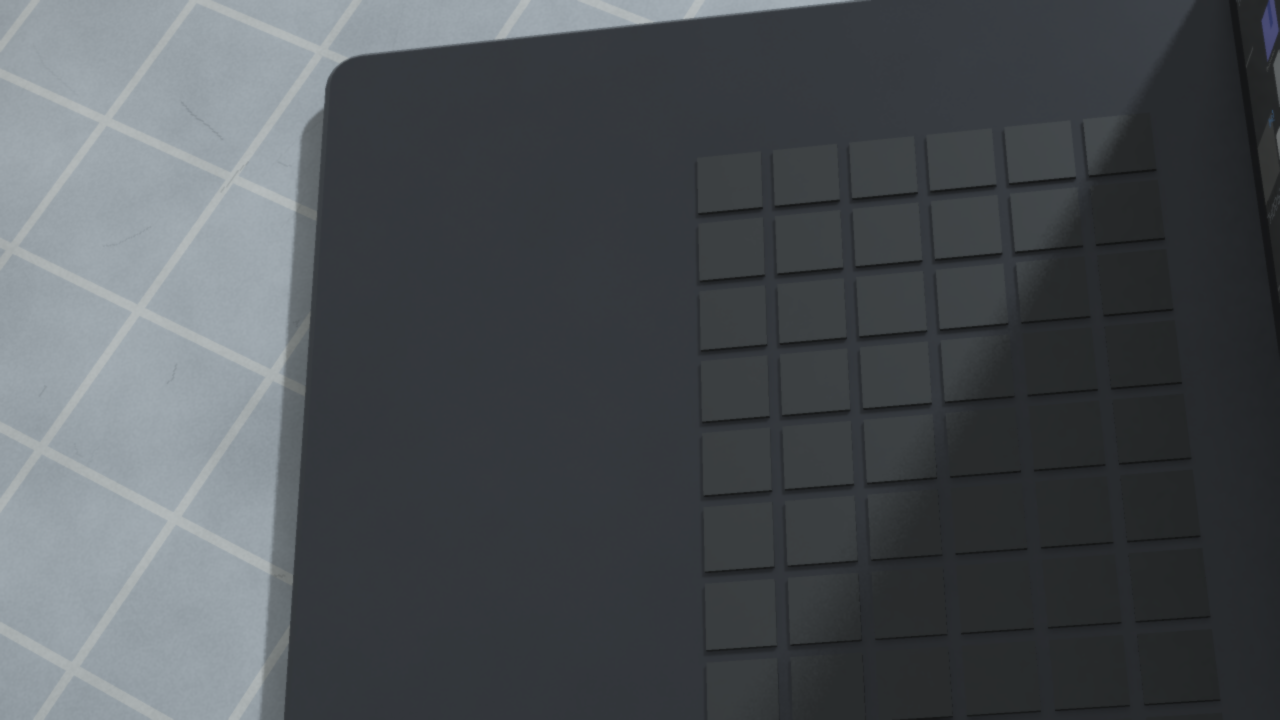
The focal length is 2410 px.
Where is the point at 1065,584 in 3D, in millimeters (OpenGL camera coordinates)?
(94, -50, -533)

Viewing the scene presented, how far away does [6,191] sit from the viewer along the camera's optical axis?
65.1 cm

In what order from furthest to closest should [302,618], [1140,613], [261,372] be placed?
[261,372] > [302,618] > [1140,613]

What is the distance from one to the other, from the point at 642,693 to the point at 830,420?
3.08 inches

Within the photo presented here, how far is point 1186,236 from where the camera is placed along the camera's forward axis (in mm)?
568

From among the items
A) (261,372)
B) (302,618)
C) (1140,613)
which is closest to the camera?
(1140,613)

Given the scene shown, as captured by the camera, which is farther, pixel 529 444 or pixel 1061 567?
pixel 529 444

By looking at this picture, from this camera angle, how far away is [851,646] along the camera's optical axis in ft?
1.761

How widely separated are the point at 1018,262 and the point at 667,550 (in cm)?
10.8

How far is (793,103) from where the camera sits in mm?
604

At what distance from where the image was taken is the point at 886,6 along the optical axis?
61.2 centimetres

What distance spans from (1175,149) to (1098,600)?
11.8 centimetres

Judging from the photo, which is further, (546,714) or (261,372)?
(261,372)

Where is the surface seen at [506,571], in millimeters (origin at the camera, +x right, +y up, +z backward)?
(-31, -49, -560)

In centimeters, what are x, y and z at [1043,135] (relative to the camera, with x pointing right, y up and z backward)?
(9.8, 5.5, -58.6)

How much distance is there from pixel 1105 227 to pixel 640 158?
0.117m

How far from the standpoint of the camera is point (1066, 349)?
1.834 feet

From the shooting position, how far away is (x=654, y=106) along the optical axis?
611mm

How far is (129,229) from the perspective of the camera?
0.638m

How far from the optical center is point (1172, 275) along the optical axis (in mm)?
564

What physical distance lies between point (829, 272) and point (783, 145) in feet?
0.126
